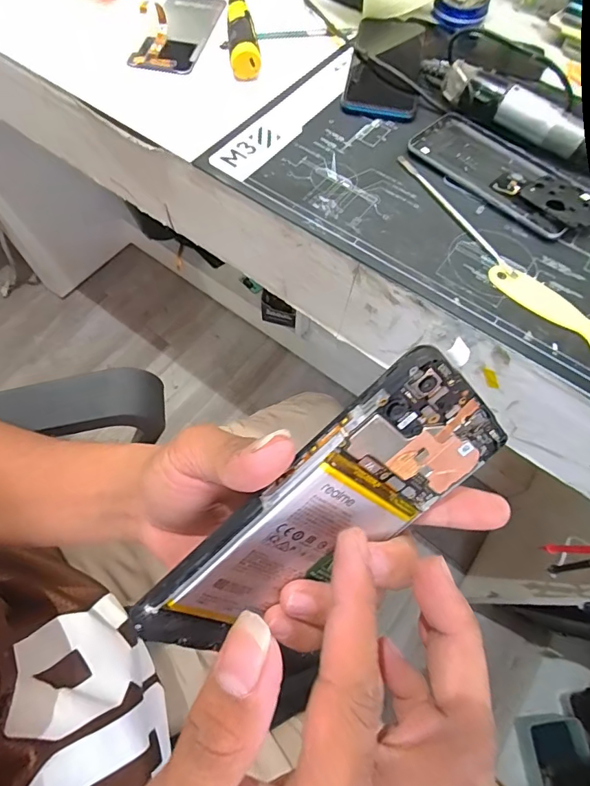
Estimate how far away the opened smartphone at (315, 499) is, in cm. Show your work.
Edges: (146, 640), (450, 362)
Physical size across the line of sight ≈ 16.5 cm
Size in pixels = √((450 - 146)² + (640 - 362)²) = 412 px
Focal length ≈ 430 px
Depth = focal length · physical size / size in pixels = 430 · 16.5 / 412 = 17.2 cm
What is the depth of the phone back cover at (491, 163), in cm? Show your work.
Edges: (413, 136), (566, 232)
Physical size across the line of sight ≈ 16.8 cm
Size in pixels = √((566 - 413)² + (232 - 136)²) = 181 px
Depth = focal length · physical size / size in pixels = 430 · 16.8 / 181 = 39.9 cm
